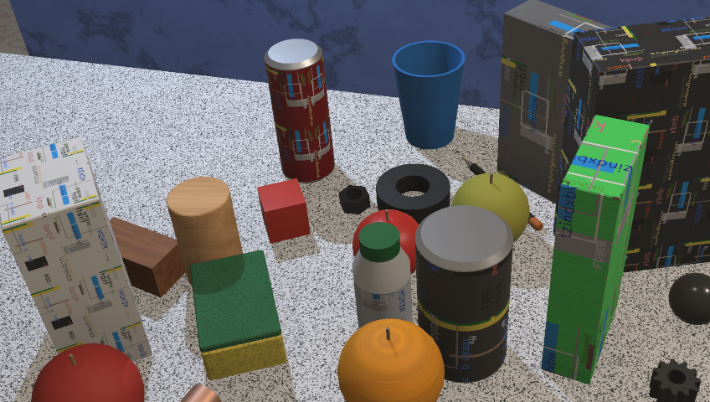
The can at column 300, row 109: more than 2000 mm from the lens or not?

nope

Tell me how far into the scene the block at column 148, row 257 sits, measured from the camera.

approximately 696 mm

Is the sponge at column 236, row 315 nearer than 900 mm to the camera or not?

yep

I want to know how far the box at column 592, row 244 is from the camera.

approximately 524 mm

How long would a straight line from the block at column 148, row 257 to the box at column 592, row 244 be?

approximately 366 mm

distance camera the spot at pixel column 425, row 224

approximately 569 mm

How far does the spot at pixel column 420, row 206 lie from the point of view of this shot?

approximately 745 mm

